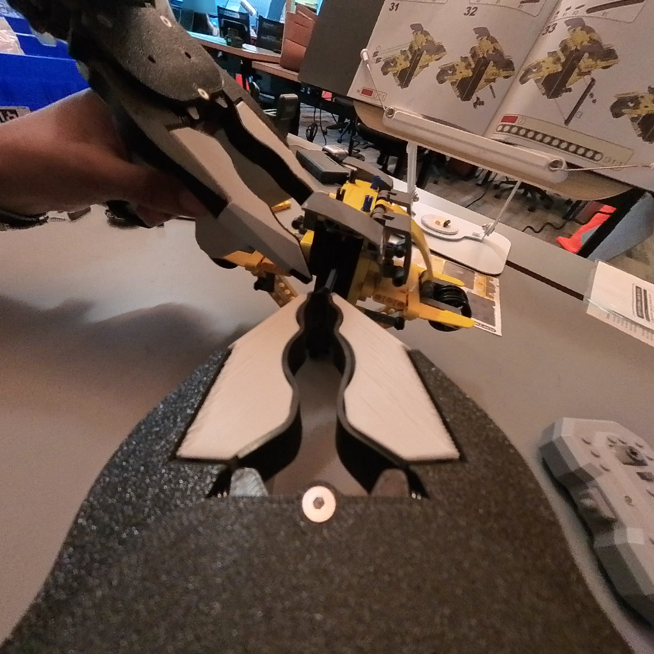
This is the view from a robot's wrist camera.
> The point at [72, 128] further away than the point at [254, 504]? Return a boolean.
true
> I want to know how far the point at [463, 204] is from the camera.
approx. 2939 millimetres
> How far does the camera sit from the point at [517, 129]?
approx. 290 millimetres
> How far is the point at [377, 330] from where the picture was taken?
approx. 106 millimetres
> How far away does the point at [257, 93] sit from the point where this was shot?
approx. 2468 millimetres
